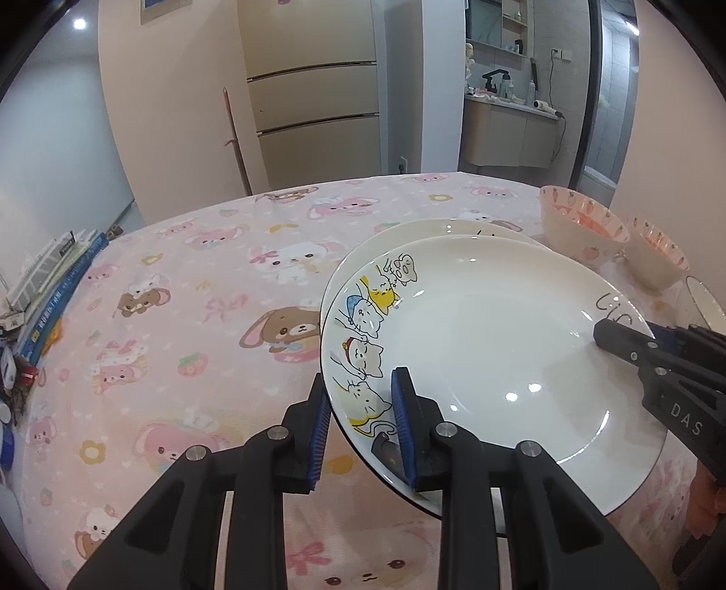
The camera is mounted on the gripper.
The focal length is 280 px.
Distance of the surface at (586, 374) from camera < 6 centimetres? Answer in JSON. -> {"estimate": false}
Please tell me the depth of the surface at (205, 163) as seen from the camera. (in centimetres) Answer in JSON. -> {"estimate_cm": 126.5}
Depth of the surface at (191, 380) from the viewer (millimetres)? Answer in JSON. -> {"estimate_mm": 174}
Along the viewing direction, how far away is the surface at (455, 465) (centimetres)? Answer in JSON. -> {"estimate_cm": 6.1}
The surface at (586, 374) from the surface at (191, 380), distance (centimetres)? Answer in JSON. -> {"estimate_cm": 27.3}
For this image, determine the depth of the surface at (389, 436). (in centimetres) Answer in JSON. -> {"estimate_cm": 10.4}
